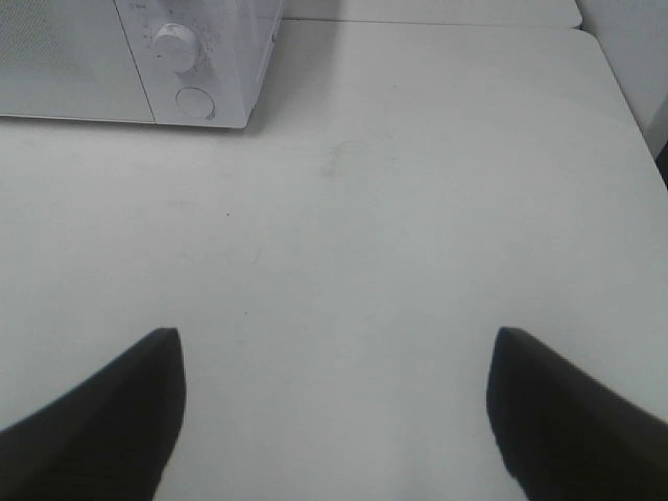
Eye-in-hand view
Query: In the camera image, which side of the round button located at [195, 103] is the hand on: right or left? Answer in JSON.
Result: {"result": "right"}
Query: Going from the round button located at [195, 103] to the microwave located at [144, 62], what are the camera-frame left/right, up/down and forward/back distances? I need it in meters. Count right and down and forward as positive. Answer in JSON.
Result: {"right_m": -0.037, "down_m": -0.029, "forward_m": -0.032}
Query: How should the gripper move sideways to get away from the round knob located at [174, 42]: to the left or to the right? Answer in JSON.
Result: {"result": "right"}
